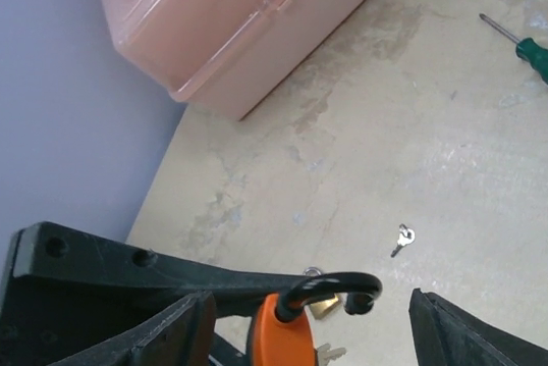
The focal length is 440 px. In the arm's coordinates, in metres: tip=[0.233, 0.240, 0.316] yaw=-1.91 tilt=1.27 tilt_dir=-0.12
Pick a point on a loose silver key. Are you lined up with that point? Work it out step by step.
Loose silver key: at (402, 238)
Where the gripper would land, going straight down: (319, 292)
Offset right in the picture ≈ -0.095 m, ignoring height (the point only appears right of the landing spot because of the viewpoint)
Offset up in the picture ≈ 0.119 m
Picture right, in the arm's axes = (cos(yaw), sin(yaw)) = (cos(-1.91), sin(-1.91)) = (-0.333, -0.943)
Picture up, in the arm's axes = (-sin(yaw), cos(yaw)) = (0.943, -0.333)
Move = offset right * picture right + offset up * picture up = -0.095 * (-0.333, -0.943) + 0.119 * (0.943, -0.333) = (0.144, 0.050) m
Target = tip + move = (0.233, 0.240) + (0.144, 0.050) = (0.377, 0.290) m
Distance to move = sqrt(0.144^2 + 0.050^2) = 0.152 m
Lined up (within 0.02 m)? 0.152 >= 0.02, so no
